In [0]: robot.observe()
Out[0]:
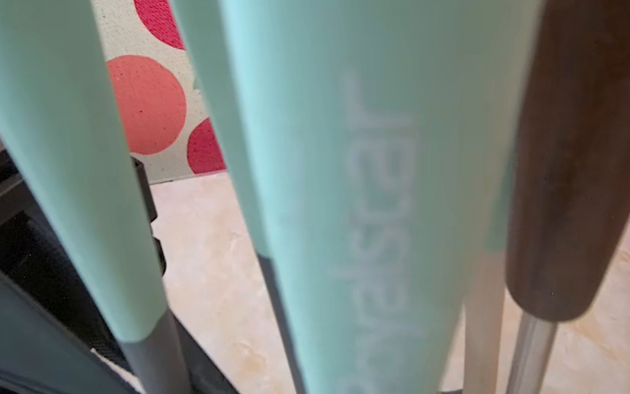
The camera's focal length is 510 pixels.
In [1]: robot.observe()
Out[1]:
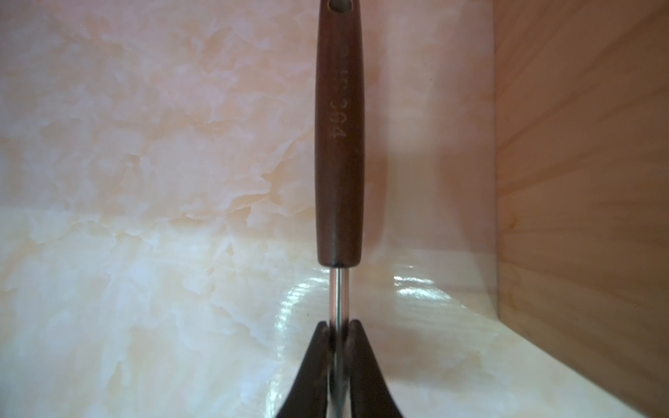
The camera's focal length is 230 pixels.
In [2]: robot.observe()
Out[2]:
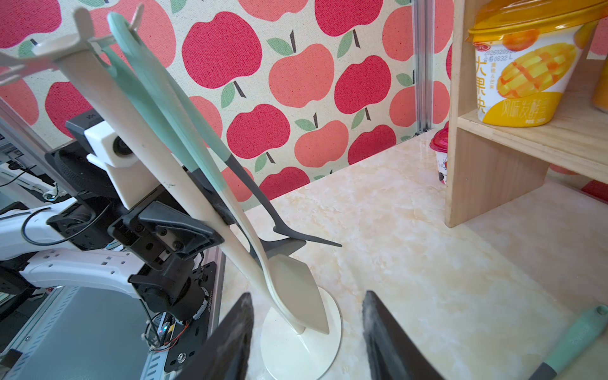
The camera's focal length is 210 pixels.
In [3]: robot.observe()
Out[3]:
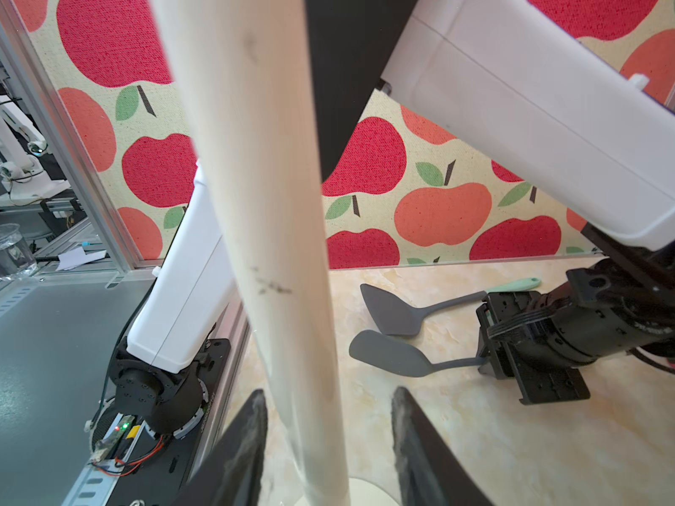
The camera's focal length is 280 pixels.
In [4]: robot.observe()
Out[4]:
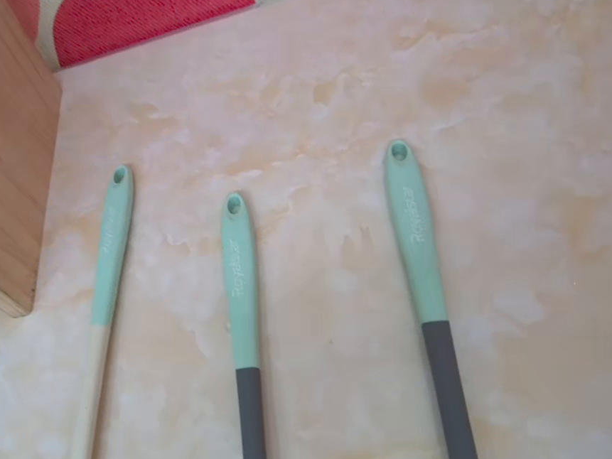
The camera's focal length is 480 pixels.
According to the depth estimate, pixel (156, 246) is 11.1 in from the camera.
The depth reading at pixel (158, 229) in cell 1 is 5.3 in.
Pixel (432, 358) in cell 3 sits 15.7 in from the camera.
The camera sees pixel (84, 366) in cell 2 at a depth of 17.1 in.
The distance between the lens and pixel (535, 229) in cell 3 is 23.6 in.
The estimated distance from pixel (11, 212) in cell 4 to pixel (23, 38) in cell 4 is 5.4 in.
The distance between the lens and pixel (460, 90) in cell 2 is 11.0 in.
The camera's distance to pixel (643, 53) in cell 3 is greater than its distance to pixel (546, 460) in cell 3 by 5.4 in.
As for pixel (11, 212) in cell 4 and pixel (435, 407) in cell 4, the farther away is pixel (11, 212) in cell 4.
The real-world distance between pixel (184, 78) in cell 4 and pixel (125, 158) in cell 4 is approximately 3.0 in.
